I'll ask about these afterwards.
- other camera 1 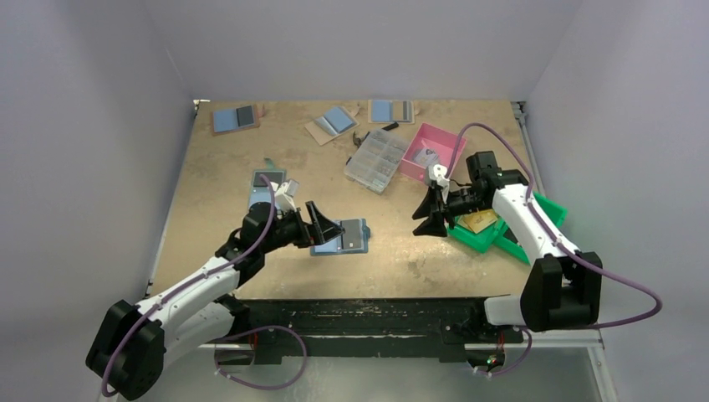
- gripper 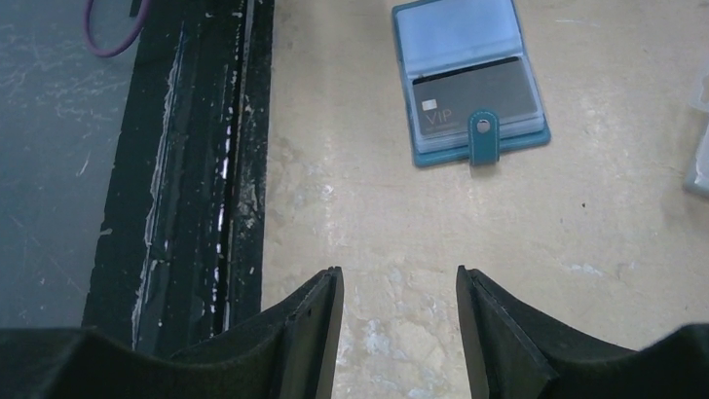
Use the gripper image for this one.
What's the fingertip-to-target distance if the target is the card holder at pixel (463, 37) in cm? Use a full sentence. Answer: The card holder at pixel (463, 37) sits 26.5 cm from the gripper's fingertips.
